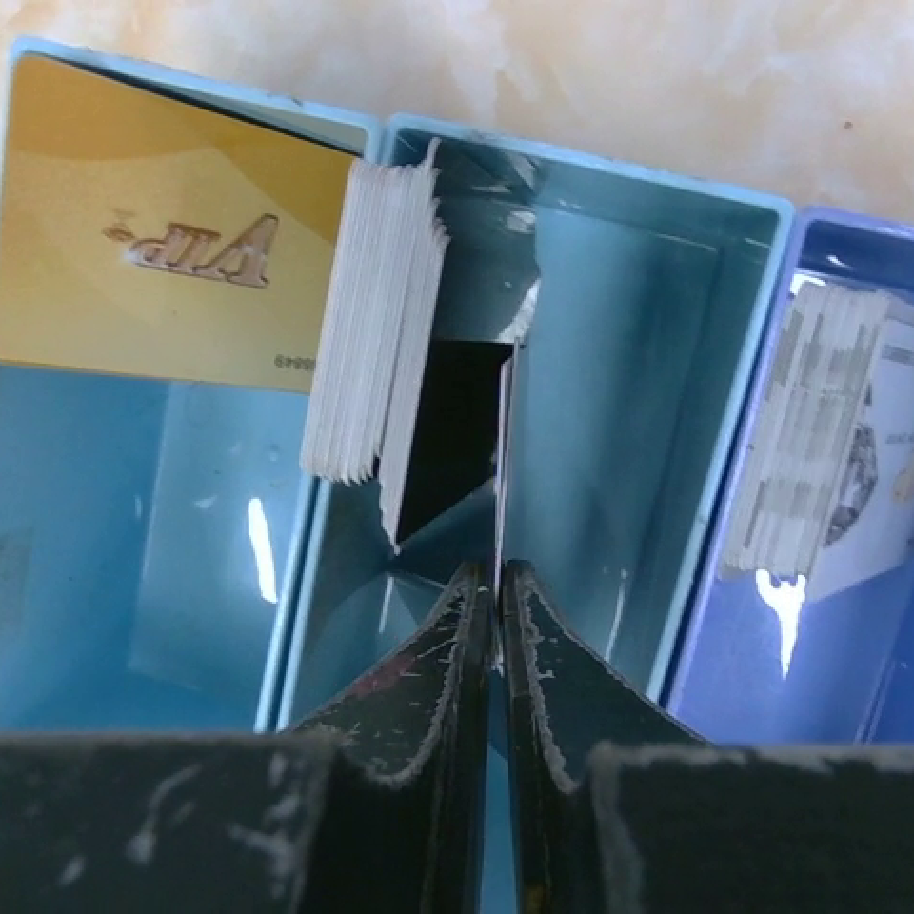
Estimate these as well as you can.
### left or right of the gripper, the gold card?
Left.

### What's the depth to the gold card?
~16.2 cm.

